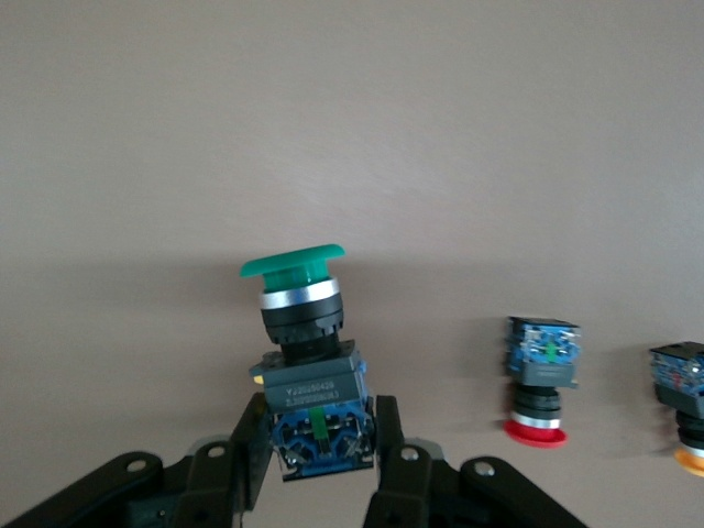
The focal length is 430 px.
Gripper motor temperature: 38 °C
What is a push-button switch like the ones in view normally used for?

Controlling a machine or circuit

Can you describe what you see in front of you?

Three push-button switches with blue and black bodies are seen against a plain pale surface. One with a green cap is between my black gripper fingers, while one with a red cap and one with a yellow-orange cap are off to the right with their caps pointing down in the image.

depth check: pixel column 595, row 100 vs pixel column 99, row 495, which is farther

pixel column 595, row 100

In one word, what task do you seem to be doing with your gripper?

Grasping

Is it the case that pixel column 251, row 300 is closer to the camera than the button @ column 299, row 330? Reply YES or NO.

NO

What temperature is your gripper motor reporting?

My gripper motor is reporting 38 °C.

